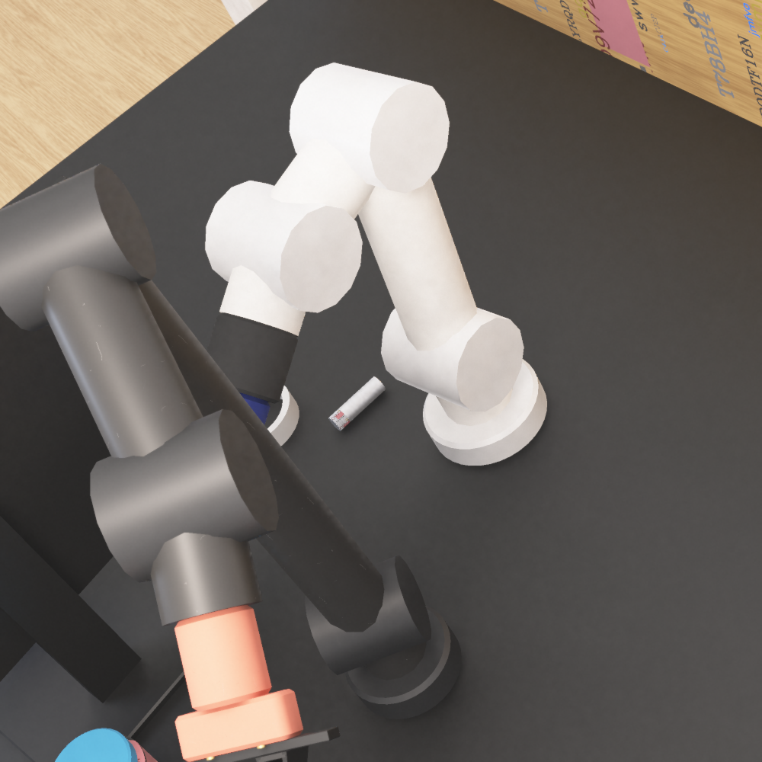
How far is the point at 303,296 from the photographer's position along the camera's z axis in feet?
4.127

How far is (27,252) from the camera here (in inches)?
35.60

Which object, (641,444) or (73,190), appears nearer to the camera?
(73,190)

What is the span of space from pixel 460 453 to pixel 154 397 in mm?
622

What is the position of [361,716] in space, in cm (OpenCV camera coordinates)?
(-1.7, 29.6, 134.4)

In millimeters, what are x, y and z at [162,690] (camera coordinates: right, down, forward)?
(-206, 293, 1441)

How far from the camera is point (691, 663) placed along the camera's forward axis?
1.249m

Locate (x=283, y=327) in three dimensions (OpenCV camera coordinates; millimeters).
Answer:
(-81, -45, 1263)

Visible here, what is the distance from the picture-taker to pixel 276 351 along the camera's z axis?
4.139ft

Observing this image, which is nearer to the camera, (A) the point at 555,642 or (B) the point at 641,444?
(A) the point at 555,642

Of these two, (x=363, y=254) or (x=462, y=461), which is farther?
(x=363, y=254)

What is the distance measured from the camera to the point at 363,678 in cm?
132.6

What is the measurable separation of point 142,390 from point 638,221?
0.850 meters

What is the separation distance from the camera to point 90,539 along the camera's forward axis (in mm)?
1421

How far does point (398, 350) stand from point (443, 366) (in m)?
0.059

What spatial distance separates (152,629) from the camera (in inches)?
58.91

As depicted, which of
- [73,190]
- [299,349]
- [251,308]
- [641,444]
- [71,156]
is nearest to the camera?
[73,190]

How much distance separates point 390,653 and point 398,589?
6.1cm

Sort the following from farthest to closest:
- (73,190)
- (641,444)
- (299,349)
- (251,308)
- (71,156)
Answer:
(71,156), (299,349), (641,444), (251,308), (73,190)

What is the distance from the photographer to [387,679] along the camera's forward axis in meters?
1.314

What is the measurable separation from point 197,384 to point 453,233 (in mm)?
743

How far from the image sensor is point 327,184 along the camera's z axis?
125.0cm

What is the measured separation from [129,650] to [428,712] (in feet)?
1.043
